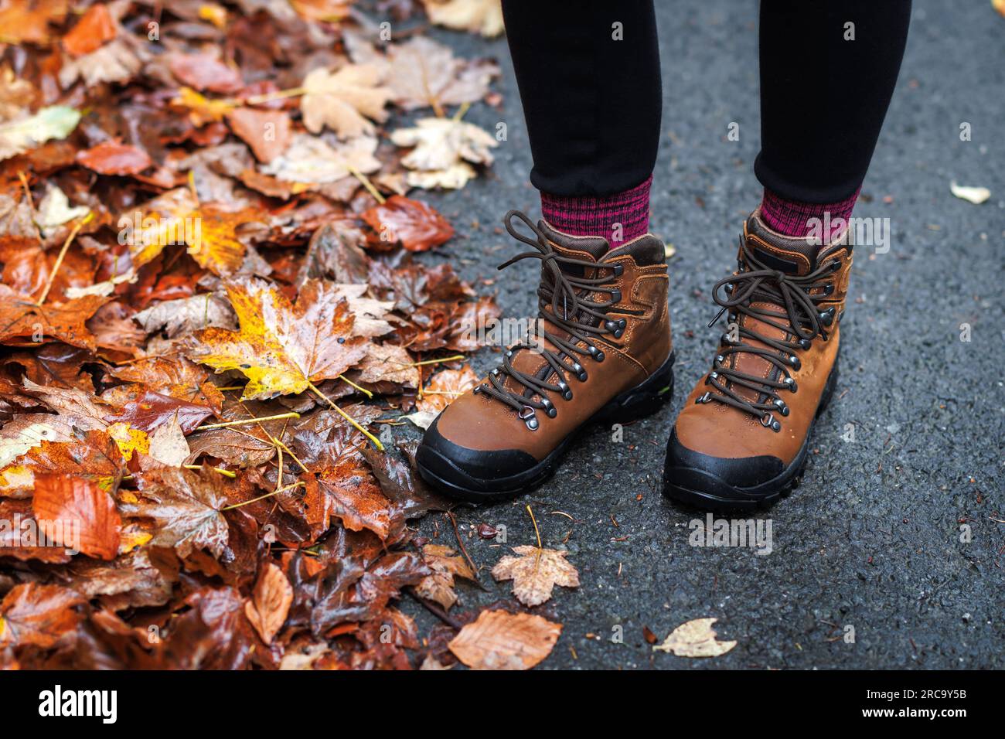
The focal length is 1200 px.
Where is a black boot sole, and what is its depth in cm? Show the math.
Pixel: (549, 464)
Edge pixels: (448, 495), (672, 386)
Size in the image = √((672 − 448)² + (495 − 386)²) = 249 px
Physical size ≈ 20.0 cm
Depth = focal length × physical size ÷ size in the image = 1200 × 20.0 ÷ 249 = 96.4 cm
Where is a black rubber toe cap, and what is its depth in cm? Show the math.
Pixel: (471, 468)
Edge pixels: (415, 457), (531, 475)
Size in the image = √((531 − 415)² + (475 − 457)²) = 117 px
Physical size ≈ 9.0 cm
Depth = focal length × physical size ÷ size in the image = 1200 × 9.0 ÷ 117 = 92.3 cm
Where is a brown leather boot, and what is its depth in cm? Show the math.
Pixel: (762, 372)
Edge pixels: (716, 507), (808, 241)
Size in the image = √((808 − 716)² + (507 − 241)²) = 281 px
Physical size ≈ 21.9 cm
Depth = focal length × physical size ÷ size in the image = 1200 × 21.9 ÷ 281 = 93.5 cm
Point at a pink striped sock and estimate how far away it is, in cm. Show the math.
Pixel: (601, 214)
Edge pixels: (542, 214), (648, 213)
Size in the image = √((648 − 542)² + (214 − 213)²) = 106 px
Physical size ≈ 8.2 cm
Depth = focal length × physical size ÷ size in the image = 1200 × 8.2 ÷ 106 = 92.8 cm
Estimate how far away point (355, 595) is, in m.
0.856
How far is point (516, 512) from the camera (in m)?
0.943
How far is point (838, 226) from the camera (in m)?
0.917
